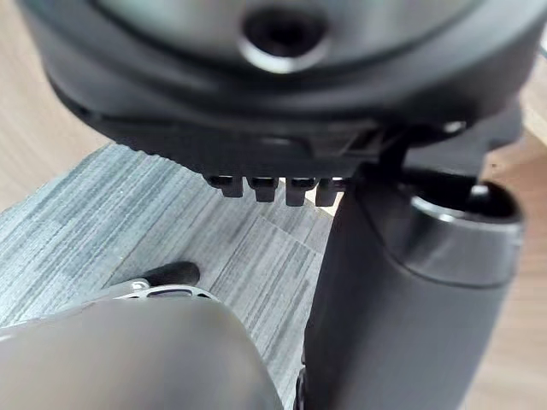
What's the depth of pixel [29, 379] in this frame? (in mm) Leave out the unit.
106
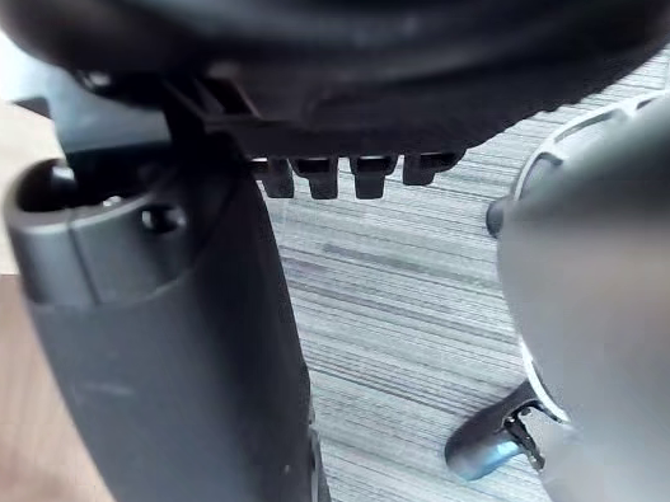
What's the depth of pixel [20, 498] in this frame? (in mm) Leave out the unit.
550
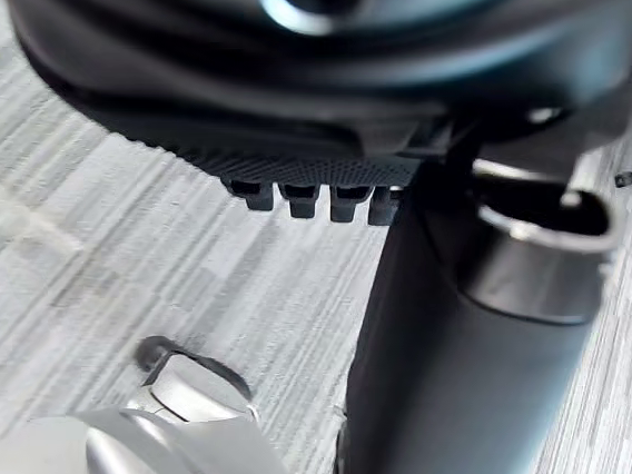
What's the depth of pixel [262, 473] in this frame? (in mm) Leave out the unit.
225
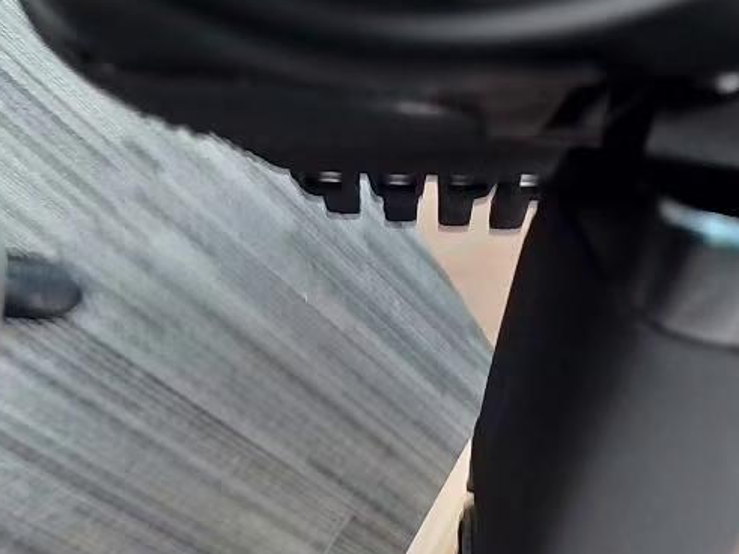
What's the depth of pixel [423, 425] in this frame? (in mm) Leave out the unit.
711
